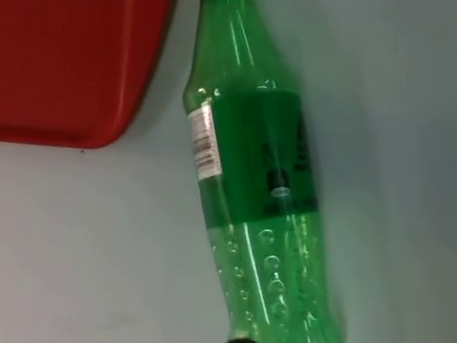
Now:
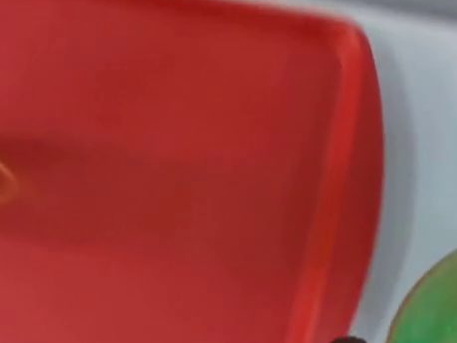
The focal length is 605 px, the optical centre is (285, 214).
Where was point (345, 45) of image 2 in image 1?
out of view
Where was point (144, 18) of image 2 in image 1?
out of view
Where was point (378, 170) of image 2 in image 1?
out of view
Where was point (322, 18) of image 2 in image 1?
out of view
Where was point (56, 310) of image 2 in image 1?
out of view
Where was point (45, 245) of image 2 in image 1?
out of view
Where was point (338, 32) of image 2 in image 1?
out of view
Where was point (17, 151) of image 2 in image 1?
out of view
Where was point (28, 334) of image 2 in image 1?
out of view
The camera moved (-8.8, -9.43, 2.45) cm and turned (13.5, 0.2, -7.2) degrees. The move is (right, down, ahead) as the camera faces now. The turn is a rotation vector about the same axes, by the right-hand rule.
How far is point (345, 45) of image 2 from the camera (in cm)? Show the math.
Same point in image 1: out of view, so can't triangulate
Depth by eye ~ 36.8 cm
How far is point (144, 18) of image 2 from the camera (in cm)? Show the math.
Same point in image 1: out of view, so can't triangulate
Depth by eye ~ 39.7 cm
